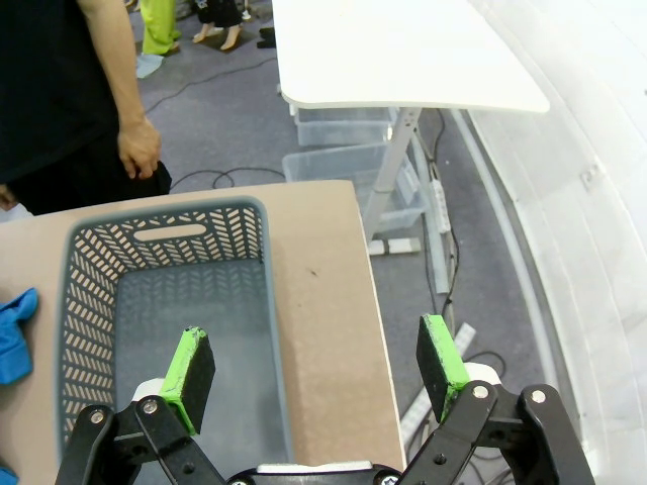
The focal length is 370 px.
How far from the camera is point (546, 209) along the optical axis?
134.7 centimetres

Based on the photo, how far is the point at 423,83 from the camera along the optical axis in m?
0.653

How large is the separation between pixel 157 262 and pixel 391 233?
1.214 meters

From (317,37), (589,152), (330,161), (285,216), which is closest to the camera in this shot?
(285,216)

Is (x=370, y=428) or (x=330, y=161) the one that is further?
(x=330, y=161)

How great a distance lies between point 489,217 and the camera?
5.296 feet

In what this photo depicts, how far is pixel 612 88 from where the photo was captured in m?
0.863

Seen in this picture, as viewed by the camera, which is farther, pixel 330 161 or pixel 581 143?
pixel 330 161

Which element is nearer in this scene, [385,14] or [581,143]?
[385,14]

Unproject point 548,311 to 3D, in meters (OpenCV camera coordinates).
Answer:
(0.976, 0.260, 1.380)

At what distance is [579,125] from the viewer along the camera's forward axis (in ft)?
3.505

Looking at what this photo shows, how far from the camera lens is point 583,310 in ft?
3.809

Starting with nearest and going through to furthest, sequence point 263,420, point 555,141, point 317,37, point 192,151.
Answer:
point 263,420, point 317,37, point 555,141, point 192,151

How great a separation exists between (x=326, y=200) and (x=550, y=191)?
1.239m

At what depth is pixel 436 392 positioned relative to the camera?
107 mm

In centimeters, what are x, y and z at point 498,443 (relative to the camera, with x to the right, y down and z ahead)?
(5.0, 5.4, 8.6)

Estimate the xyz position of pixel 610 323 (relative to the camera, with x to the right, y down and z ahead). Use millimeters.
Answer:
(1027, 258, 1017)

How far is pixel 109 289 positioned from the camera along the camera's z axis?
1.344ft

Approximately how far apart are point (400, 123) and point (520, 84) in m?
0.303

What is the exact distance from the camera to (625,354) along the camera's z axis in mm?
931

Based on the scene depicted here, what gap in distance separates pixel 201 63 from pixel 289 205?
1971mm

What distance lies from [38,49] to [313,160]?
3.943 ft

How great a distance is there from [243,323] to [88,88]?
0.508m
